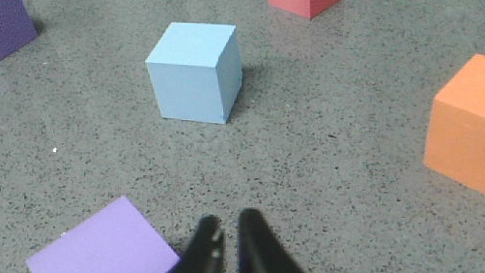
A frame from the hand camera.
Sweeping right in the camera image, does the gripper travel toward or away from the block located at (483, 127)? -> toward
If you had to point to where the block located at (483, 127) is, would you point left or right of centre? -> right
